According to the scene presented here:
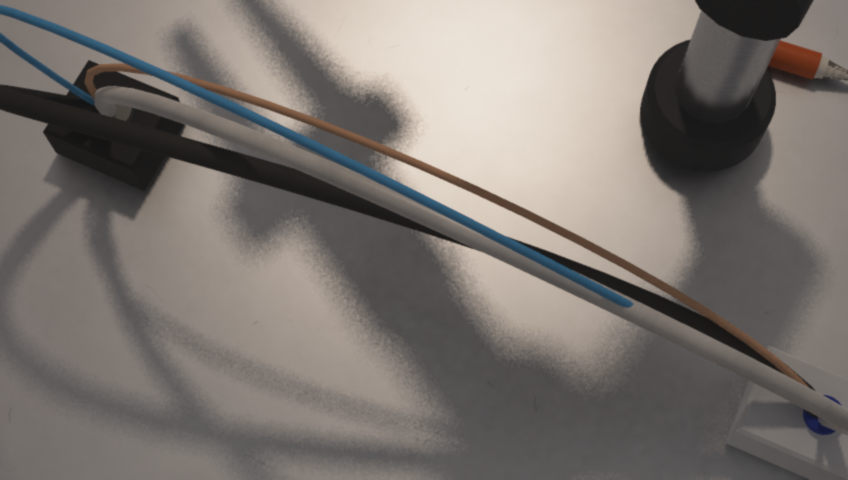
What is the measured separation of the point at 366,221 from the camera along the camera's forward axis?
73.9 cm

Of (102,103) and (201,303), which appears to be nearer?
(102,103)

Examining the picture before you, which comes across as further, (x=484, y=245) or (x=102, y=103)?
(x=102, y=103)

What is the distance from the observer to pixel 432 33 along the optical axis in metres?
0.786

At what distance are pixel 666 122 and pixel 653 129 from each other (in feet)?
0.050

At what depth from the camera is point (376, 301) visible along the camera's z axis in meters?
0.721

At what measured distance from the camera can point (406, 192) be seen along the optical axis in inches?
19.60

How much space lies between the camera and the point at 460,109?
76.6cm

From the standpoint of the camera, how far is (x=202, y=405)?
0.699m

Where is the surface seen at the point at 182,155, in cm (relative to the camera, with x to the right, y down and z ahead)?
(-11.3, -3.9, 59.4)

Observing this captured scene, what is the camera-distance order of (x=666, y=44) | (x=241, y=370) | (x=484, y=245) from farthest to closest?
(x=666, y=44) > (x=241, y=370) > (x=484, y=245)

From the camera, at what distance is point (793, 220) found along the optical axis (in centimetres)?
73.7

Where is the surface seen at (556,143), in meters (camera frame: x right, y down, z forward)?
(0.079, -0.058, 0.757)

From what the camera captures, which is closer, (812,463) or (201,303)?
(812,463)

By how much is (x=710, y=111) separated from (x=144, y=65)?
1.127ft

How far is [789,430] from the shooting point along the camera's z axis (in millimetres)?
660

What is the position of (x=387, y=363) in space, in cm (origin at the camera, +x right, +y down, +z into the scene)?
(-2.0, 6.9, 70.7)

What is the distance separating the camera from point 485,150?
29.75 inches

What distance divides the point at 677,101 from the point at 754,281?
11.2 centimetres

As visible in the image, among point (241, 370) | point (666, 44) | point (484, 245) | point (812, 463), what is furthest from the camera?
point (666, 44)

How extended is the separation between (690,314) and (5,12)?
1.136 ft

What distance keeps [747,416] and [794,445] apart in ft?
0.090

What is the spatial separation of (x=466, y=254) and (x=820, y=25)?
0.878 ft
